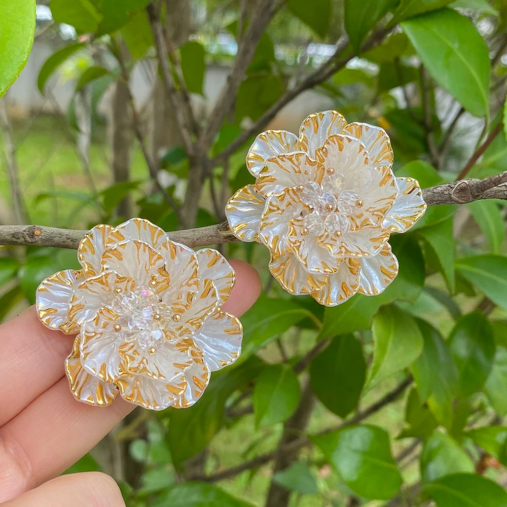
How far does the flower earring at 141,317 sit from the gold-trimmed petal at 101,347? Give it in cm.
1.3 cm
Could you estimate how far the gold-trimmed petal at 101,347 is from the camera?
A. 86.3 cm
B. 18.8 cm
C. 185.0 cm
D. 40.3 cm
B. 18.8 cm
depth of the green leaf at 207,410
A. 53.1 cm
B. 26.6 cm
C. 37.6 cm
B. 26.6 cm
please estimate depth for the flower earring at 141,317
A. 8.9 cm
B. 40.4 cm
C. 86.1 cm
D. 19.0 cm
D. 19.0 cm
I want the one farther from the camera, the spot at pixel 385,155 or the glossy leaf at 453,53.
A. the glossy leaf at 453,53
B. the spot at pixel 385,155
A. the glossy leaf at 453,53
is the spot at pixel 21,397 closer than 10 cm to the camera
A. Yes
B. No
B. No
